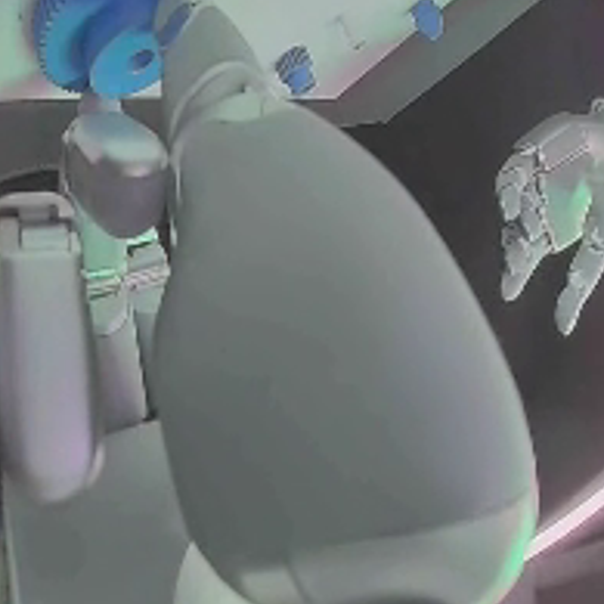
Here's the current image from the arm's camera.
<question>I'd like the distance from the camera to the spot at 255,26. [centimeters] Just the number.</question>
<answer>18.1</answer>
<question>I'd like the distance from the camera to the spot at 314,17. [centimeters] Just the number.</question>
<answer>20.6</answer>
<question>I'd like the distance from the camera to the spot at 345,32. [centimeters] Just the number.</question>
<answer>25.0</answer>
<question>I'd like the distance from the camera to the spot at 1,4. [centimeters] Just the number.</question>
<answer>8.4</answer>
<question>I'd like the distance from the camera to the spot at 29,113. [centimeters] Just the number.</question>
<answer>13.8</answer>
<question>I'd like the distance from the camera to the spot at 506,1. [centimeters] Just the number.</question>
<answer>43.6</answer>
